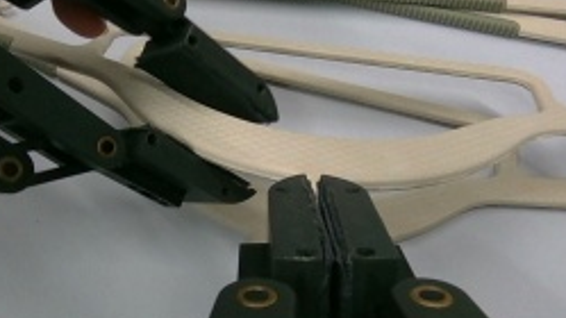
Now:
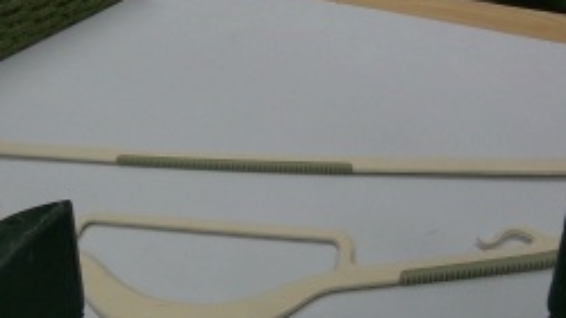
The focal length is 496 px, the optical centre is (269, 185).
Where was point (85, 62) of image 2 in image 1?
out of view
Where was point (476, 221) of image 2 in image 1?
out of view
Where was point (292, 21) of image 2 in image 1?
out of view
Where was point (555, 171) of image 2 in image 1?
out of view
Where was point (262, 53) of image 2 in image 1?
out of view
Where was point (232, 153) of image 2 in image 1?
out of view
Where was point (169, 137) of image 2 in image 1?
out of view
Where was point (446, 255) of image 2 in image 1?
out of view
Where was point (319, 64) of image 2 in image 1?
out of view
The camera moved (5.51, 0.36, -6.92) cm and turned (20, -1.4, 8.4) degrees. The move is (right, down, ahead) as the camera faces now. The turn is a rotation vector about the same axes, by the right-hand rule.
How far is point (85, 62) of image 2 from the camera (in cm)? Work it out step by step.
In image 1: out of view, so can't triangulate
Estimated depth ~ 42.8 cm
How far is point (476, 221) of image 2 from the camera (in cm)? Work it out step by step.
In image 1: out of view, so can't triangulate
Estimated depth ~ 24.6 cm
